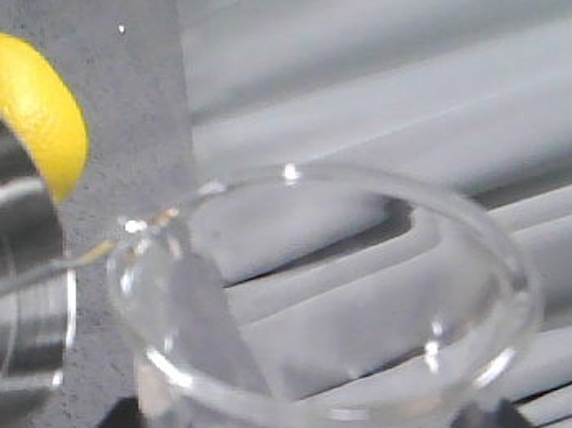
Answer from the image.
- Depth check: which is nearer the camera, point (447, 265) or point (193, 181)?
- Point (447, 265), by the look of it.
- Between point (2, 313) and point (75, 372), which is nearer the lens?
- Point (2, 313) is closest.
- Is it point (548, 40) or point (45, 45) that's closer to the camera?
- I'd say point (45, 45).
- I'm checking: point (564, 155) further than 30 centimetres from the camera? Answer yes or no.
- Yes.
